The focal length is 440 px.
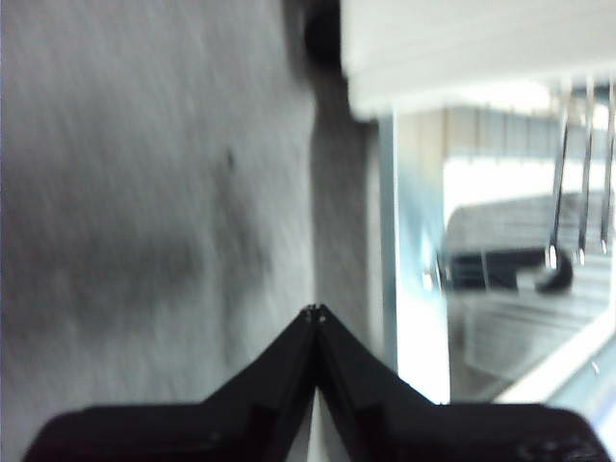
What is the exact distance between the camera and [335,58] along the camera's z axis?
6.32 inches

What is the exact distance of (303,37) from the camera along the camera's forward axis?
0.532 ft

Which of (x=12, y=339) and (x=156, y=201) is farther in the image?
(x=156, y=201)

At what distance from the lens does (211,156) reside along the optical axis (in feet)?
0.461

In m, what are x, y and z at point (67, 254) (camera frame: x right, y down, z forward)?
(-0.064, 0.006, 0.114)

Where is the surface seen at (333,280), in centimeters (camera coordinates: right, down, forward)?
(0.8, 2.0, 18.2)

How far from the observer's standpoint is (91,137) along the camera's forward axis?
11.6 centimetres

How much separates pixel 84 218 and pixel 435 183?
132 millimetres

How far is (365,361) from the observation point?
9.5cm

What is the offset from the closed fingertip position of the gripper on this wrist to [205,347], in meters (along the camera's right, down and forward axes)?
(-0.037, 0.008, 0.020)

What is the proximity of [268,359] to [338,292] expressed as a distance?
0.090 metres

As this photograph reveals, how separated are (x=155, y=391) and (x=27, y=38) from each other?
0.101m

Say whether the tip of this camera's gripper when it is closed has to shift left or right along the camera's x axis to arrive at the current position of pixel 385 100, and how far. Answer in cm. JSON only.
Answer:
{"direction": "right", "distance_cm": 1.9}

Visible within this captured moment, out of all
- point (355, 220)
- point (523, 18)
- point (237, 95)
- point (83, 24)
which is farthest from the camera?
point (355, 220)

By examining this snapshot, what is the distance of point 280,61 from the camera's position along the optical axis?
15.6cm

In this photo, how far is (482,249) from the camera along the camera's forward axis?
0.214 m

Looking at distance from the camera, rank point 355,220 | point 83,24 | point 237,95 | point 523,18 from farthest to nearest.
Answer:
1. point 355,220
2. point 237,95
3. point 83,24
4. point 523,18

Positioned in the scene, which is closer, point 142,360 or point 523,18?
point 523,18

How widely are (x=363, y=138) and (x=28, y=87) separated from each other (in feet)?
0.401

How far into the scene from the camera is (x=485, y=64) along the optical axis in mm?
99

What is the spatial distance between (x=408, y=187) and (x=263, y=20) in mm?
79

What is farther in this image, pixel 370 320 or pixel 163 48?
pixel 370 320

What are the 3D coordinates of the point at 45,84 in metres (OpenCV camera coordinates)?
(-0.067, -0.037, 0.109)

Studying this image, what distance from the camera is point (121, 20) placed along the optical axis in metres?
0.120

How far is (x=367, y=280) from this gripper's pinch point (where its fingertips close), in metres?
0.077

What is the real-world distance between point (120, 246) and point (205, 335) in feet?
0.132

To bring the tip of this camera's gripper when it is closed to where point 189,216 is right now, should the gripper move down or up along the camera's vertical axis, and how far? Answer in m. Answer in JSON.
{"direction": "up", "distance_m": 0.035}
